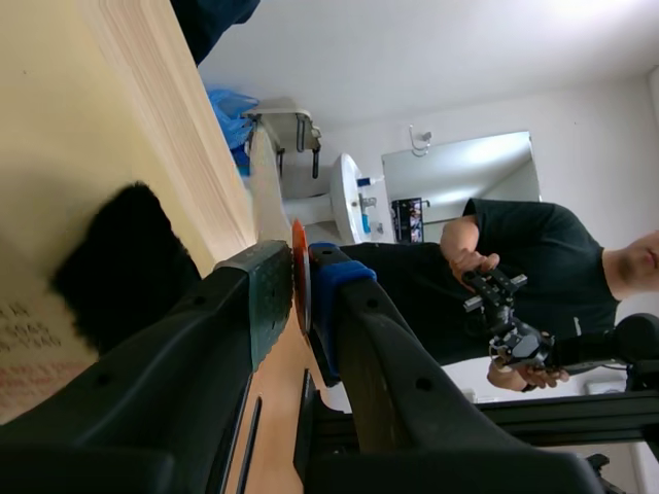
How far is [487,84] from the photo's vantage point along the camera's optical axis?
2133mm

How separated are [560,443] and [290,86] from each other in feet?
5.883

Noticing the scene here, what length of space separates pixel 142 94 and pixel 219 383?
382mm

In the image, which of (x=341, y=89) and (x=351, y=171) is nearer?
(x=341, y=89)

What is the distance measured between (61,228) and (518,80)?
7.859ft

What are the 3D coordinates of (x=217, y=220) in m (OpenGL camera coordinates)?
(-0.150, 0.030, -0.513)

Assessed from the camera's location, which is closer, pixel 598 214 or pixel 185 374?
pixel 185 374

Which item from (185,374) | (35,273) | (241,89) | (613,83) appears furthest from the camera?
(613,83)

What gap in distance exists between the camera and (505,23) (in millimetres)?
1620

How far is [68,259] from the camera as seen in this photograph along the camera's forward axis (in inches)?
5.85

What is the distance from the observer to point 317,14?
1477 millimetres

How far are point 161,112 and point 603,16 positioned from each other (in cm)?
193.8

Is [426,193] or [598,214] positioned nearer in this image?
[598,214]

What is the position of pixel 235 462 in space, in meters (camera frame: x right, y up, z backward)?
(-0.115, -0.251, -0.459)

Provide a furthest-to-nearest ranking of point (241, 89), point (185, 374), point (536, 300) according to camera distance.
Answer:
point (241, 89) → point (536, 300) → point (185, 374)

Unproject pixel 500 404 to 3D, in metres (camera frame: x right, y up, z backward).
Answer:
(0.314, -0.305, -0.758)

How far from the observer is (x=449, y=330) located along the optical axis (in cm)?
99.6

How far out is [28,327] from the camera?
0.157m

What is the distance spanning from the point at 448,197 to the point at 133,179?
9.729ft

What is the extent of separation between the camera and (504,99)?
7.623 feet

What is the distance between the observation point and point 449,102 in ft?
7.564

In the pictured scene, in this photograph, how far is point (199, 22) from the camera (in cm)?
58.2

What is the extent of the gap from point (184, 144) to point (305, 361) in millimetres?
517
